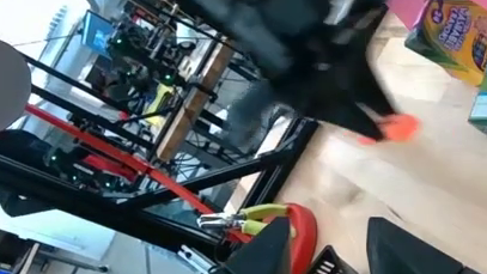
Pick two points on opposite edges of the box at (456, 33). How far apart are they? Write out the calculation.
Physical size ≈ 7.4 cm
Edges: (438, 63), (475, 3)
Apparent size = sqrt((475 - 438)^2 + (63 - 3)^2) = 70 px
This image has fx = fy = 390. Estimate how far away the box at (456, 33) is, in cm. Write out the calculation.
Depth = focal length * physical size / apparent size = 390 * 7.4 / 70 = 41.2 cm
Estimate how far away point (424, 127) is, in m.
0.485
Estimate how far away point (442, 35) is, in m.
0.397
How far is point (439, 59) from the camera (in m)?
0.412
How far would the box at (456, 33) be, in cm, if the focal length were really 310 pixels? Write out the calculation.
Depth = focal length * physical size / apparent size = 310 * 7.4 / 70 = 32.8 cm
